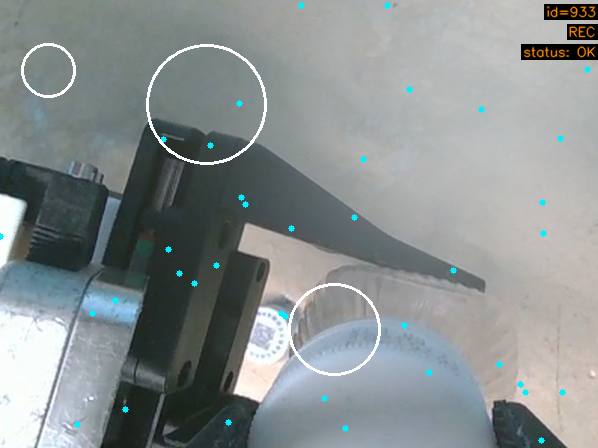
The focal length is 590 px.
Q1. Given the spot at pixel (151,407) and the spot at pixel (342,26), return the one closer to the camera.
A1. the spot at pixel (151,407)

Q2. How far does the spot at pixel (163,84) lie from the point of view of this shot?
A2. 13.7 inches

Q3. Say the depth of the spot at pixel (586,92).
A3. 10.8 inches

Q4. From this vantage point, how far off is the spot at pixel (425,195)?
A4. 11.6 inches

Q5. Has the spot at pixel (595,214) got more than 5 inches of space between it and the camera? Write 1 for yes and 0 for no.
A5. 1

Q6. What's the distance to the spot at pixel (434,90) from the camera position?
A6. 11.8 inches

